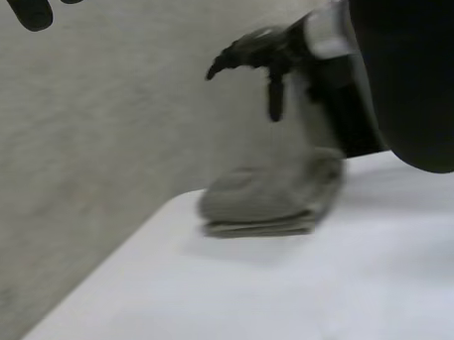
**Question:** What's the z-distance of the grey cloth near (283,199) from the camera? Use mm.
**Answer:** Looking through the camera, the grey cloth near (283,199) is about 522 millimeters away.

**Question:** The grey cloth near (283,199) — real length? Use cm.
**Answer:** The estimate for the length of the grey cloth near (283,199) is 22.0 centimeters.

